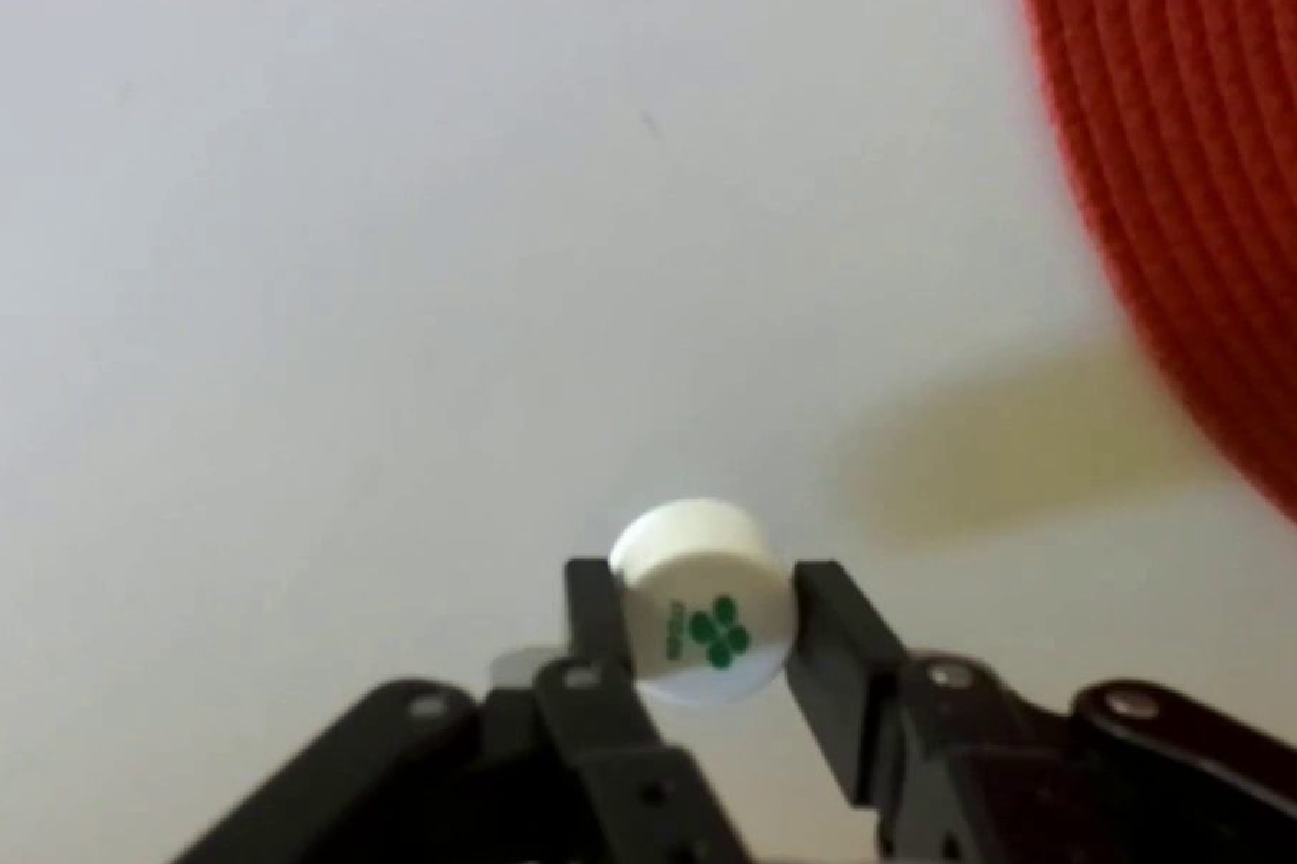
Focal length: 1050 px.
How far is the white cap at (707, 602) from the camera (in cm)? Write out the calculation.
Actual span ≈ 3.2 cm
Opposite edges: (683, 500), (729, 694)
Span in the image = √((729 − 683)² + (694 − 500)²) = 199 px
Distance from the camera = focal length × actual span ÷ span in the image = 1050 × 3.2 ÷ 199 = 16.9 cm
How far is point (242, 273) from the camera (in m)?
0.173
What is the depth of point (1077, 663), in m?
0.199
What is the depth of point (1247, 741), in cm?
11.3
